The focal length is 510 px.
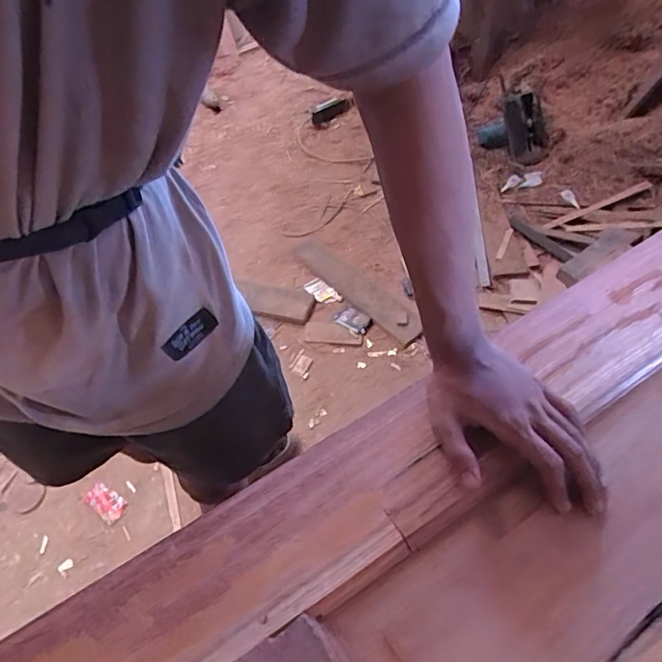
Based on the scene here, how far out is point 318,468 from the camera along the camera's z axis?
1.380ft

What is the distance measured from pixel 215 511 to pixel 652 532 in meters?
0.335

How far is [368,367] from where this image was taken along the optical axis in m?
1.526

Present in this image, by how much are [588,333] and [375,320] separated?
113.0 centimetres

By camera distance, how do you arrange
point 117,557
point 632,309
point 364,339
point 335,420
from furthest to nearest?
point 364,339
point 335,420
point 117,557
point 632,309

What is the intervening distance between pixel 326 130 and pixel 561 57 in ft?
3.294

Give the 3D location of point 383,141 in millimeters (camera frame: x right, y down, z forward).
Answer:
(36, -129, 348)

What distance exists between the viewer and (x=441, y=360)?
0.435 m

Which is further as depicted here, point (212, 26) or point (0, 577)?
point (0, 577)

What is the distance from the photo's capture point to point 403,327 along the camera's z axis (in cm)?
157.8

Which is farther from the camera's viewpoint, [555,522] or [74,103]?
[555,522]

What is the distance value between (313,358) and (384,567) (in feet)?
3.820

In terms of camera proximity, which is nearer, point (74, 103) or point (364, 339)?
point (74, 103)

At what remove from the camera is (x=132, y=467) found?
54.07 inches

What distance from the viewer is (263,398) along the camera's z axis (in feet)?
2.211

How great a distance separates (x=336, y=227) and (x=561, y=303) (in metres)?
1.424

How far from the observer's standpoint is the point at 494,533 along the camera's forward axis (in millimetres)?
393

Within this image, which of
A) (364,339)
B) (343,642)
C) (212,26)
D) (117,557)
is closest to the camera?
(212,26)

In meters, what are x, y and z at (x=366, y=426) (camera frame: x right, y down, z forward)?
(0.030, 0.082, 0.439)

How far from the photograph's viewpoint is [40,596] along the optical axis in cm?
119.6

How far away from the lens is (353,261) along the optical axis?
1771 millimetres

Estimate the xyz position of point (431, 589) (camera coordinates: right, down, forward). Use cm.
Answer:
(7.3, 18.9, 37.6)

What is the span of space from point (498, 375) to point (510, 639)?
191 mm
